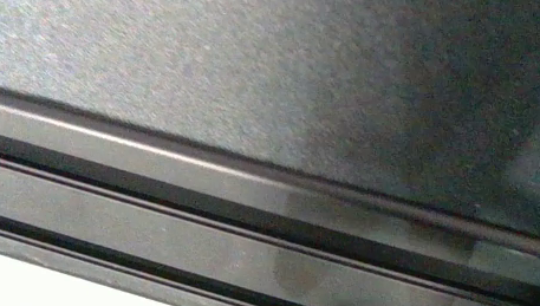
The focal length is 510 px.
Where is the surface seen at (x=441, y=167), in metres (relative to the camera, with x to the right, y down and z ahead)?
(0.026, 0.002, 0.074)

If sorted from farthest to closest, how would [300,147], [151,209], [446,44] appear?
1. [151,209]
2. [300,147]
3. [446,44]

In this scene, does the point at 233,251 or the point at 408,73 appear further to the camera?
the point at 233,251

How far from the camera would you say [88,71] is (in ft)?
0.268

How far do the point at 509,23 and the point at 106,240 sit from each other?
0.093 metres

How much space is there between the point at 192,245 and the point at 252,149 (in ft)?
0.106

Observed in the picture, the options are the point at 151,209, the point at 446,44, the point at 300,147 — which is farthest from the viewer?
the point at 151,209

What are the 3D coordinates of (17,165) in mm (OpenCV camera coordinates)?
(-49, 2, 105)

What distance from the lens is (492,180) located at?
7.3 cm

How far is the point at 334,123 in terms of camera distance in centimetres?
7.4

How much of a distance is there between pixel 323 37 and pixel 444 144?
0.024 metres

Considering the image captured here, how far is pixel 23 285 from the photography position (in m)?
0.146

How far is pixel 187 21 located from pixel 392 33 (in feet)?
0.090

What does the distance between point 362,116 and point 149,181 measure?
4.5 centimetres

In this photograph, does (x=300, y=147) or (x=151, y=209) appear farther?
(x=151, y=209)

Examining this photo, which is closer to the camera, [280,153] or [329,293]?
[280,153]

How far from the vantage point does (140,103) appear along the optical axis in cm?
8.3

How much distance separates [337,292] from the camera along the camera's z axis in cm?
10.4

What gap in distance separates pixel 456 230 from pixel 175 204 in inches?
2.06

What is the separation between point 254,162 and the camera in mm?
86

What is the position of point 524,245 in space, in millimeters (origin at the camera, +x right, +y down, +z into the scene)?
(41, 15, 79)

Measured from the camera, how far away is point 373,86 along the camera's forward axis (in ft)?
0.222

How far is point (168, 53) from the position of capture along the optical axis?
0.243 feet
